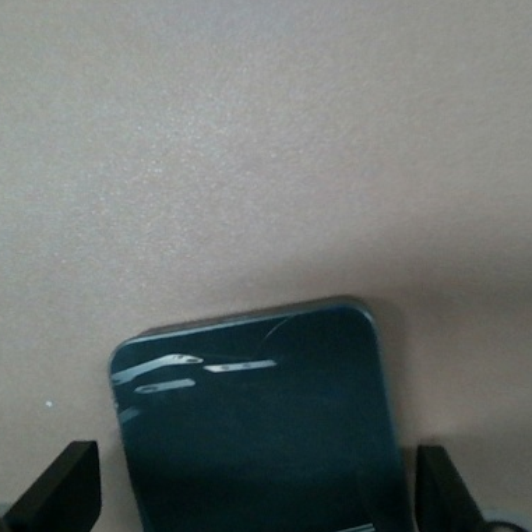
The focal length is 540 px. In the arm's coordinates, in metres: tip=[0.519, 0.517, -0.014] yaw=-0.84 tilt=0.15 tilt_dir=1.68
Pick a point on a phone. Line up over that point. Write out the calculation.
Phone: pixel (260, 441)
Spot straight below the gripper: (262, 458)
Error right in the image ≈ 0.004 m
Error up in the image ≈ 0.013 m
Image right, in the arm's axes = (cos(yaw), sin(yaw)) = (cos(-0.84), sin(-0.84)) = (0.667, -0.745)
Image up, in the arm's axes = (-sin(yaw), cos(yaw)) = (0.745, 0.667)
Move = error right × image right + error up × image up = 0.004 × (0.667, -0.745) + 0.013 × (0.745, 0.667) = (0.012, 0.006) m
Target = tip + move = (0.519, 0.517) + (0.012, 0.006) = (0.531, 0.523) m
Length of the move = √(0.012² + 0.006²) = 0.013 m
Lined up to begin with (within 0.02 m)? 0.013 < 0.02, so yes
